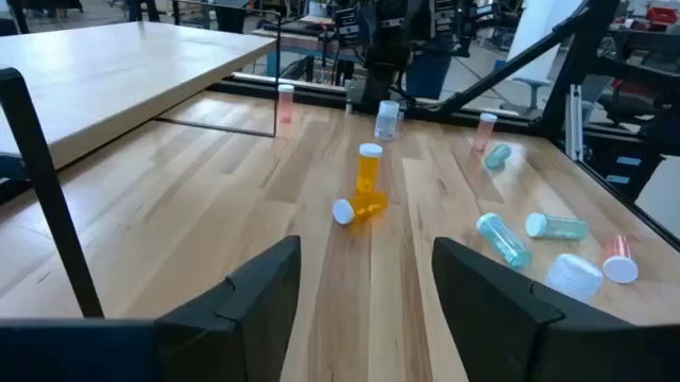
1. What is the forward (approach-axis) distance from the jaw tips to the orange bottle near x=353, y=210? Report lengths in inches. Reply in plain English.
The forward distance from the fingertips along the tool axis to the orange bottle near x=353, y=210 is 9.7 in.
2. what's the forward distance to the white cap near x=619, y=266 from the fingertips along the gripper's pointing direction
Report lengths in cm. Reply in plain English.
Along the tool axis, the white cap near x=619, y=266 sits beyond the tool tip by 19.6 cm.
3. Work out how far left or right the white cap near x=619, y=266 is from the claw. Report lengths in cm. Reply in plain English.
Centering the tool tip on the white cap near x=619, y=266 calls for a sideways translation of 26.3 cm right.
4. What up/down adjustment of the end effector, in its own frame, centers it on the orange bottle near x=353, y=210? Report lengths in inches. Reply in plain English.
The gripper's vertical error to the orange bottle near x=353, y=210, expressed in its own frame, is 3.5 in down.
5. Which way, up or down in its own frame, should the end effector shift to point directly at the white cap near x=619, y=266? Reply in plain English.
In gripper coordinates, pointing straight at the white cap near x=619, y=266 requires the gripper to move down.
